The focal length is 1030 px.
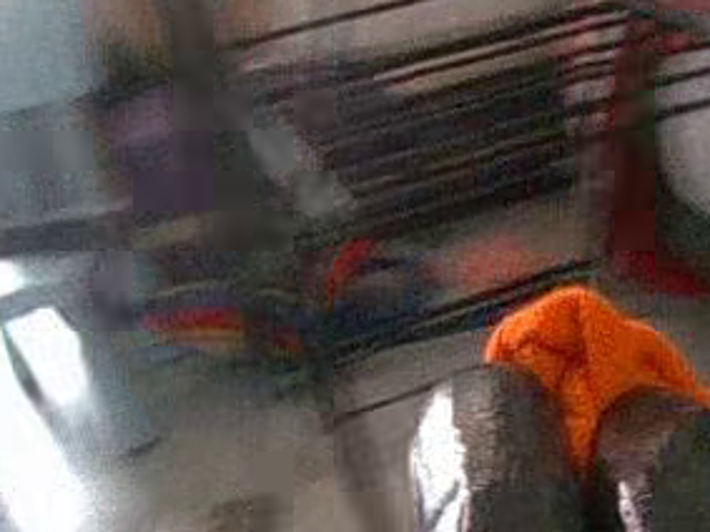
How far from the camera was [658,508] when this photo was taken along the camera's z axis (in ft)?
0.229

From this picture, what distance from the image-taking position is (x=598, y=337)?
0.098m

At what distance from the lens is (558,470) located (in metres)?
0.076

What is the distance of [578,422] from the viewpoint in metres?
0.089

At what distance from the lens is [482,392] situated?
0.087m

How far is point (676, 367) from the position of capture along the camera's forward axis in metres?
0.102
